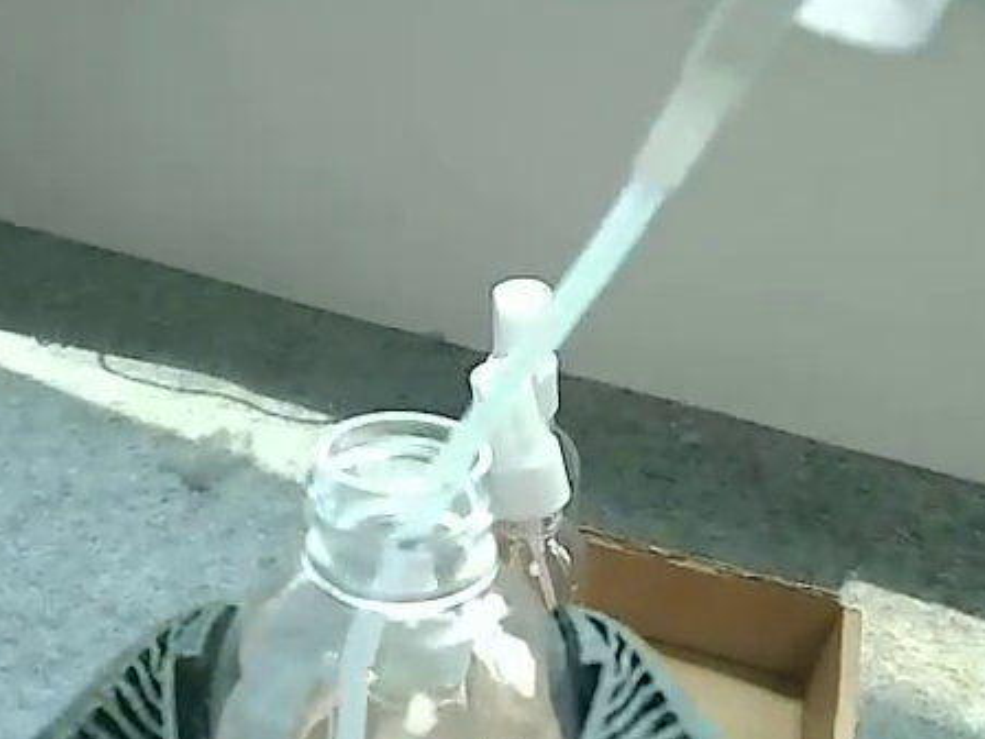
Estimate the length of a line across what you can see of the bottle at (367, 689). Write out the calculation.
Physical size ≈ 3.9 cm
Opposite edges: (214, 689), (572, 689)
Size in the image = 572 - 214 = 358 px
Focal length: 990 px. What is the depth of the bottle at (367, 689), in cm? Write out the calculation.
Distance = focal length · physical size / size in the image = 990 · 3.9 / 358 = 10.8 cm
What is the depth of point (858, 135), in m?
0.42
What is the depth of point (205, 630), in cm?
11.3
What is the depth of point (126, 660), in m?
0.10
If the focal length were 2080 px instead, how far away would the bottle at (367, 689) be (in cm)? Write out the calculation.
Distance = focal length · physical size / size in the image = 2080 · 3.9 / 358 = 22.7 cm
